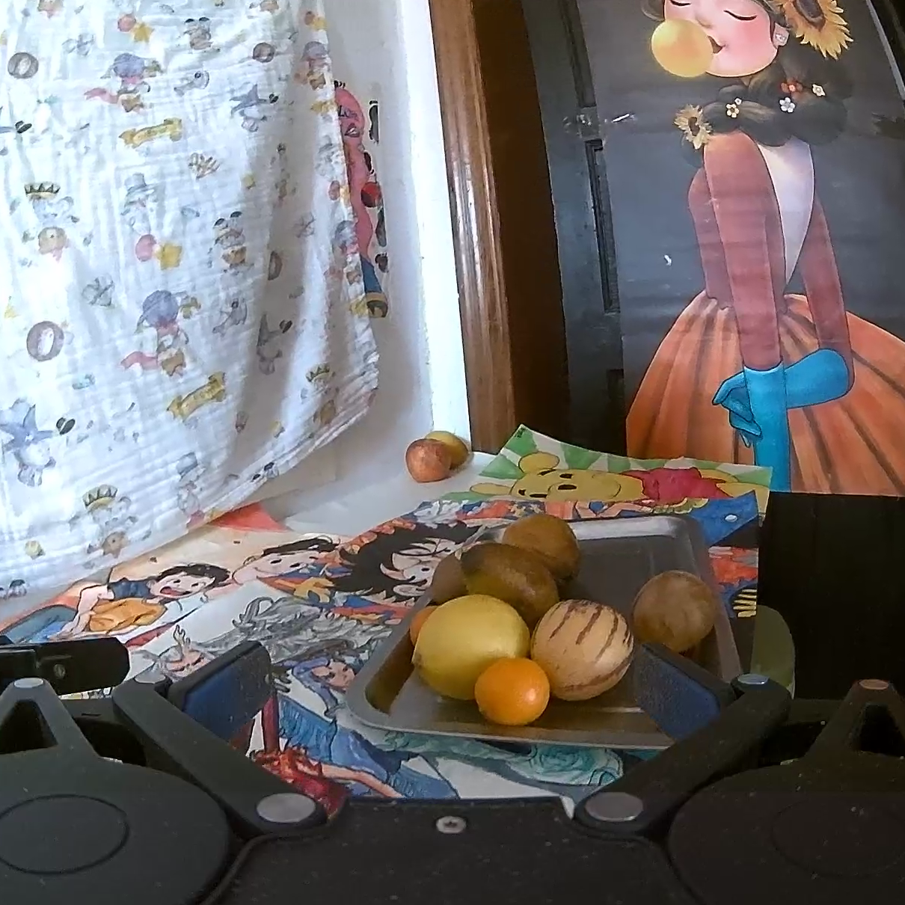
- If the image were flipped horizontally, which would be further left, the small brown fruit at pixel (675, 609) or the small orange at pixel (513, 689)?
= the small brown fruit
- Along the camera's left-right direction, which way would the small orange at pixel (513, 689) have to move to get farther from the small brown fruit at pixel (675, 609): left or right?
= left
